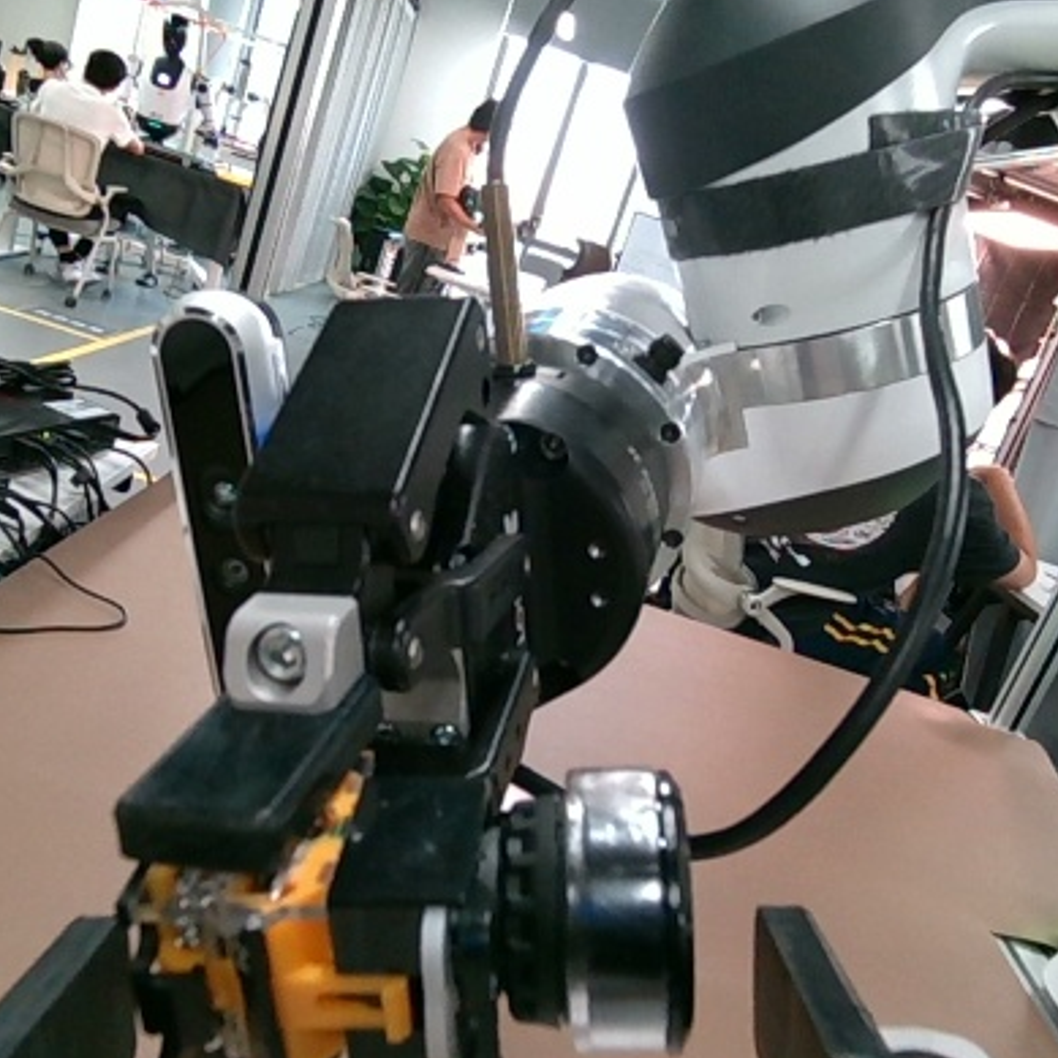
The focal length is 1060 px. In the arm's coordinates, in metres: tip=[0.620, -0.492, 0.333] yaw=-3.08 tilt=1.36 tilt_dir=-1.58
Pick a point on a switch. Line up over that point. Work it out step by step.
Switch: pixel (292, 972)
Spot straight below the gripper: (451, 932)
Gap right in the image ≈ -0.022 m
Gap up in the image ≈ -0.012 m
Image right, in the arm's axes = (cos(yaw), sin(yaw)) = (cos(-3.08), sin(-3.08)) = (-0.998, -0.062)
Image up, in the arm's axes = (-sin(yaw), cos(yaw)) = (0.062, -0.998)
Move = gap right × image right + gap up × image up = -0.022 × (-0.998, -0.062) + (-0.012) × (0.062, -0.998) = (0.021, 0.013) m
Goal = tip + move = (0.620, -0.492) + (0.021, 0.013) = (0.641, -0.479) m
Length of the move = √(0.021² + 0.013²) = 0.025 m
Lined up before the move (within 0.02 m)? 0.025 ≥ 0.02, so no
